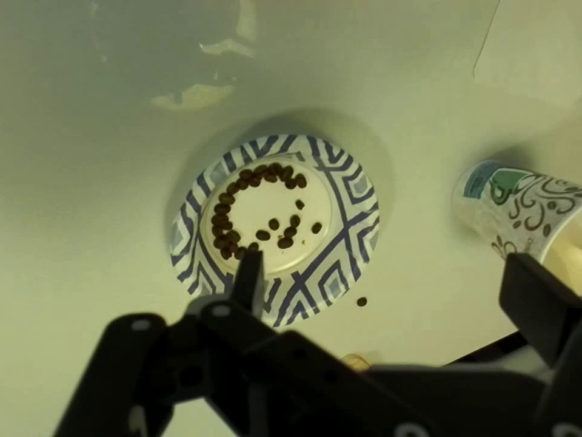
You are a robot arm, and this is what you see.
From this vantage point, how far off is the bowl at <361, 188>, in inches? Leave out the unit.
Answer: 12.5
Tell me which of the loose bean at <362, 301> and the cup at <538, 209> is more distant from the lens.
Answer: loose bean
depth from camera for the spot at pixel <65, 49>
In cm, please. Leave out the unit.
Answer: 25.6
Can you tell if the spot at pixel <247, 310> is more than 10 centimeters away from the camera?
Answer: yes
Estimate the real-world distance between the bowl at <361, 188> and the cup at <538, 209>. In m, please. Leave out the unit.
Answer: 0.120
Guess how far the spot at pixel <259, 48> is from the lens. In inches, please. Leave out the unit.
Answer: 11.3
